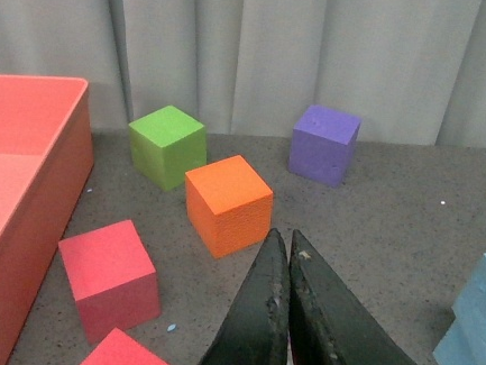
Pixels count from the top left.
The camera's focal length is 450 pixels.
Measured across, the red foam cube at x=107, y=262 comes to 57 mm.
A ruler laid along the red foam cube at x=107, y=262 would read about 81 mm.
